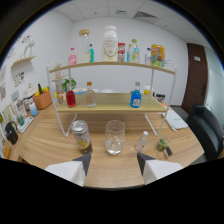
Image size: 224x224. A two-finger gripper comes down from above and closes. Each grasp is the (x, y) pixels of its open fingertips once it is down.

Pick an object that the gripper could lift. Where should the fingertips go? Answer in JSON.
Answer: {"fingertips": [[154, 145], [170, 144]]}

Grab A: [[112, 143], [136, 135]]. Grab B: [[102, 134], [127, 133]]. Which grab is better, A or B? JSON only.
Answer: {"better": "B", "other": "slips"}

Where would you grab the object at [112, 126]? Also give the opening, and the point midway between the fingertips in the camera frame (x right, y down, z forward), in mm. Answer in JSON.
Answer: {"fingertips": [[103, 131], [126, 132]], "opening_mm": 81, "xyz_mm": [11, 67, 294]}

